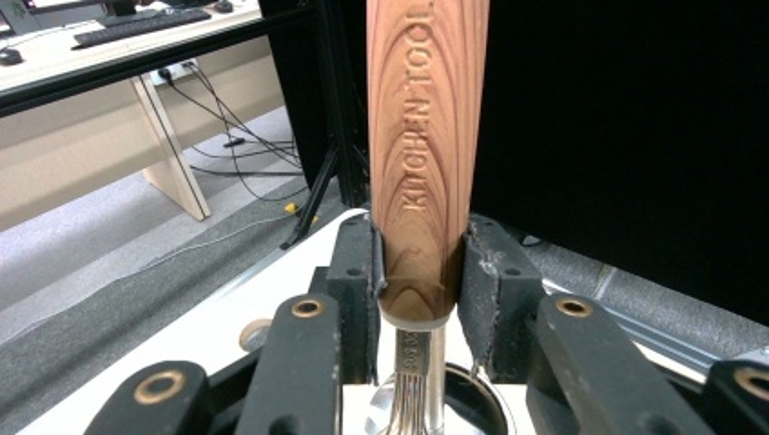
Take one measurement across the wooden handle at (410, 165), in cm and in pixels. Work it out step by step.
Real size ≈ 2.4 cm
Edges: (370, 165), (474, 165)
Size in the image = 474 - 370 = 104 px
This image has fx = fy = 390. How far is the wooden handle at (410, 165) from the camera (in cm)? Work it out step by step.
Depth = focal length * real size / size in the image = 390 * 2.4 / 104 = 9.0 cm
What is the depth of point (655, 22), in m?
0.779
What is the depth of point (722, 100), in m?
0.784
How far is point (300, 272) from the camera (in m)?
0.540
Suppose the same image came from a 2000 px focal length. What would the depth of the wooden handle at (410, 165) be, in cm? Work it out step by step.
Depth = focal length * real size / size in the image = 2000 * 2.4 / 104 = 46.2 cm
